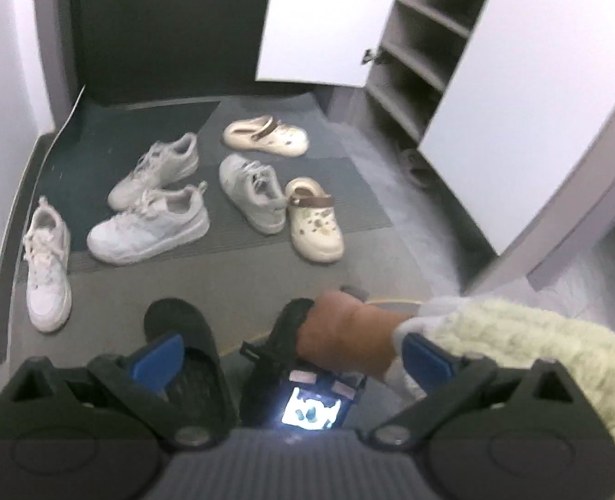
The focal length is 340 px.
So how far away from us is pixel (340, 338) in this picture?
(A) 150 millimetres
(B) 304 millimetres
B
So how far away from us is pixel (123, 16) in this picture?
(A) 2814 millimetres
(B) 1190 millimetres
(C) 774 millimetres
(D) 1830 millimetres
C
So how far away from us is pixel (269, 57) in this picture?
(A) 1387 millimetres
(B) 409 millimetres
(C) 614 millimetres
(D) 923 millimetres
D
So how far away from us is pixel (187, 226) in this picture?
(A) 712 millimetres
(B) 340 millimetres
A
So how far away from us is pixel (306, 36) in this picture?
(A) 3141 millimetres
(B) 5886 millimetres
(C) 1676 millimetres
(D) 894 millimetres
D
